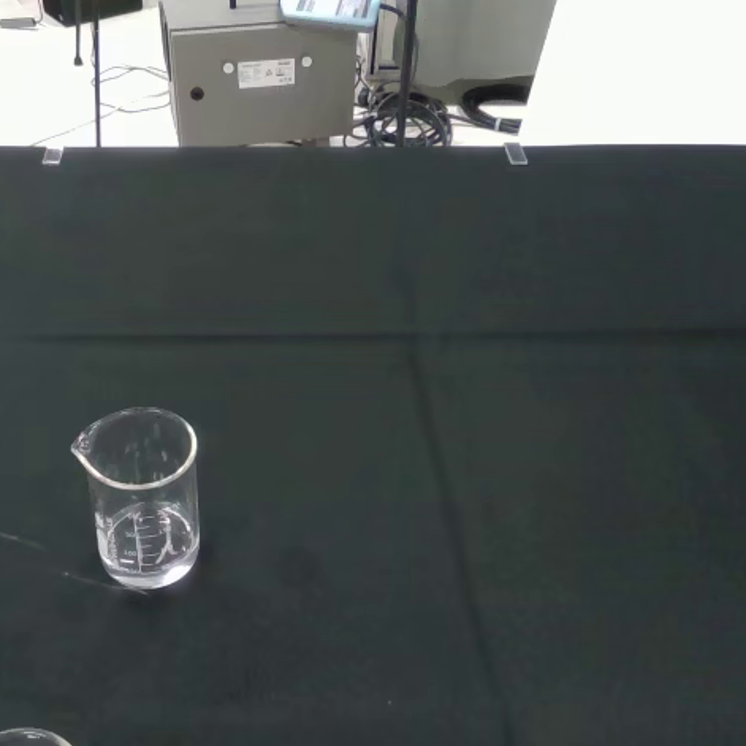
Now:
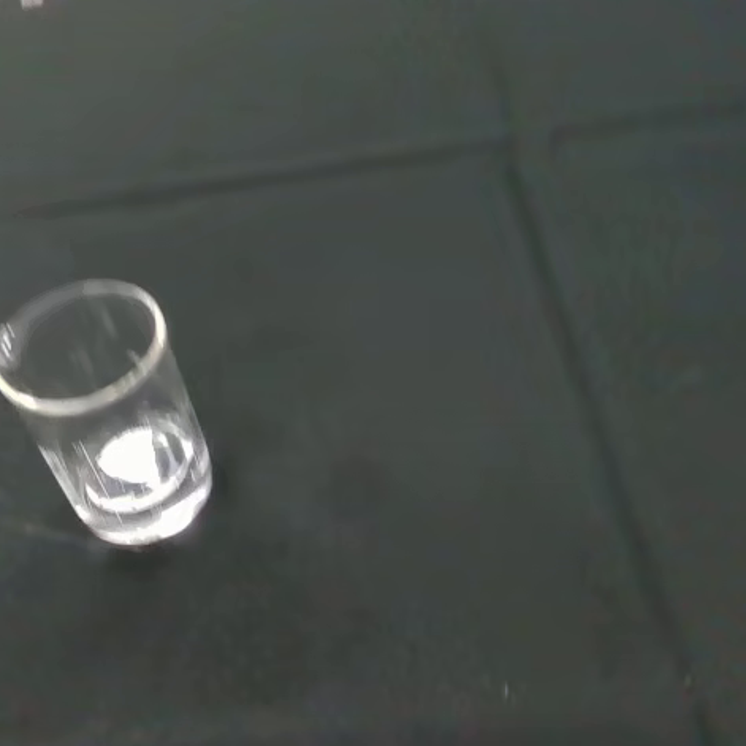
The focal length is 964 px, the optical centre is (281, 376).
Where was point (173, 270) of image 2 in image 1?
[171, 399]
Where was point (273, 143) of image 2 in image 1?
[247, 315]
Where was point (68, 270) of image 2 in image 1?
[91, 388]
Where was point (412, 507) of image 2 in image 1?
[337, 584]
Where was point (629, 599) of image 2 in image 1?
[471, 654]
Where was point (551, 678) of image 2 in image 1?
[420, 697]
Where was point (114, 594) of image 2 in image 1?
[130, 622]
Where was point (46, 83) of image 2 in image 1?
[70, 239]
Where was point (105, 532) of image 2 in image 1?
[125, 578]
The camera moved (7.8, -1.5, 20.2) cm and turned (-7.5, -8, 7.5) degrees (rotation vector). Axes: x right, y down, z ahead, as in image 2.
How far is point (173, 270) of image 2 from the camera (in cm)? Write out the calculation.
Same point in image 1: (171, 399)
Lens distortion: small
With the camera's turn undone = (171, 399) rotated by (7.5, 8, -7.5) degrees = (301, 278)
Shift in x = 301 - 173 = 128 px
Pixels from centre = 301 - 281 = 20 px
Depth = (focal length × move right - pixels from centre × move ahead) / shift = (964 × 7.8 - 20 × 20.2) / 128 = (7519.2 - 404) / 128 = 7115.2 / 128 = 55.6 cm
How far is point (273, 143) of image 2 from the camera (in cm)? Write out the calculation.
Same point in image 1: (247, 315)
Lens distortion: small
With the camera's turn undone = (247, 315) rotated by (7.5, 8, -7.5) degrees = (366, 182)
Shift in x = 366 - 273 = 93 px
Pixels from centre = 366 - 281 = 85 px
Depth = (focal length × move right - pixels from centre × move ahead) / shift = (964 × 7.8 - 85 × 20.2) / 93 = (7519.2 - 1717) / 93 = 5802.2 / 93 = 62.4 cm
